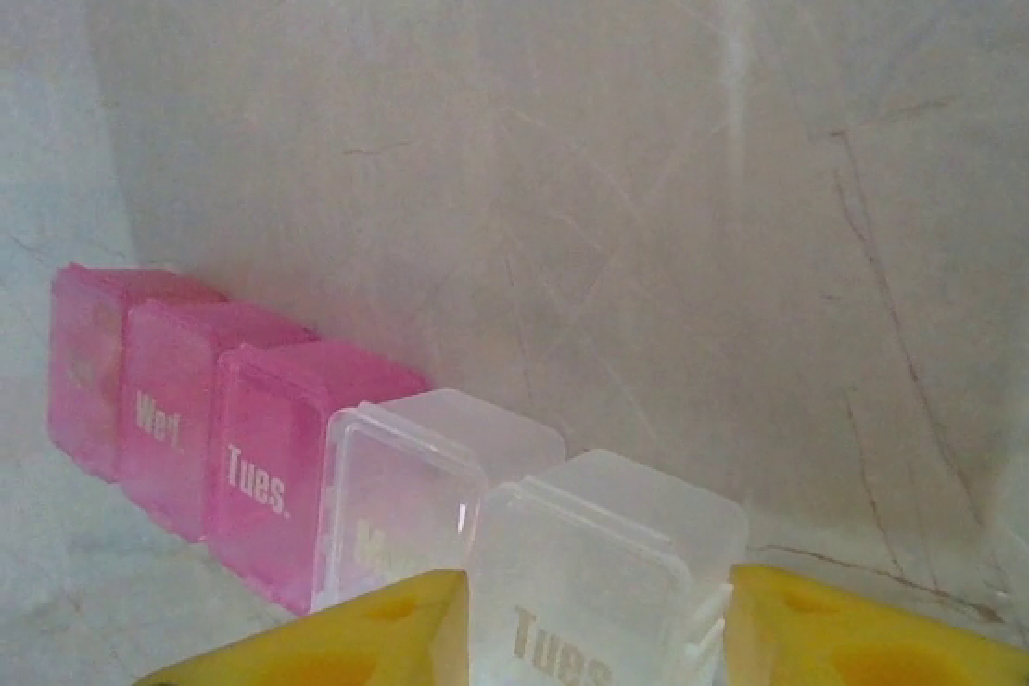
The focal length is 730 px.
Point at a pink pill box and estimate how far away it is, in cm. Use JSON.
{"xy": [175, 340], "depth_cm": 12.3}
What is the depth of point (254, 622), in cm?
16.3
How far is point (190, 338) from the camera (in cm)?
12.1
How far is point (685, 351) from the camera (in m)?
0.099
